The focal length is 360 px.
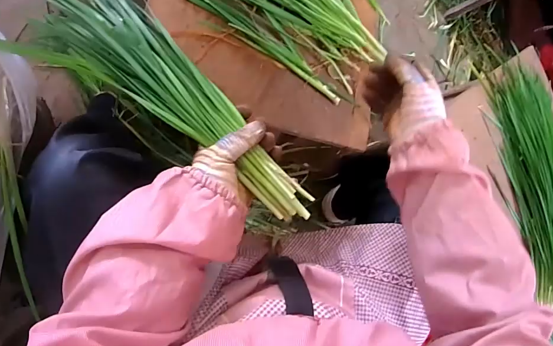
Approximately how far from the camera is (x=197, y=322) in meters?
0.36

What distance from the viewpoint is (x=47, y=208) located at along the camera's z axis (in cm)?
29.3

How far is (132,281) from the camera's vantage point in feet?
0.93

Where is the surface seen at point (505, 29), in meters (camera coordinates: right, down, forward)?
(0.975, -0.622, 1.218)

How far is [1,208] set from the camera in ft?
1.00

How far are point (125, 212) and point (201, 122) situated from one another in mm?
130

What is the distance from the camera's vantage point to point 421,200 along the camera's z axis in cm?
35.0

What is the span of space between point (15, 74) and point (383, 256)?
521 millimetres

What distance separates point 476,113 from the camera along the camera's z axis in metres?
0.55

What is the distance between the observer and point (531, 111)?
23.09 inches

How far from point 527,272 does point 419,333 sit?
20.3 cm

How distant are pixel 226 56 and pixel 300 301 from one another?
320 mm

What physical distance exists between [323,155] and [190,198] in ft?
1.97

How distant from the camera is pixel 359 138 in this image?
1.704 ft

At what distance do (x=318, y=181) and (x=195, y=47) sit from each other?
1.754ft

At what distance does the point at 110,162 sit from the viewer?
1.077 feet

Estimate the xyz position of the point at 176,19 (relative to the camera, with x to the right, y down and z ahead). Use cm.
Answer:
(-13.0, -21.1, 44.7)

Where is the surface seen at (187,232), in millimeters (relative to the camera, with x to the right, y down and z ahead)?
(-80, 53, 317)
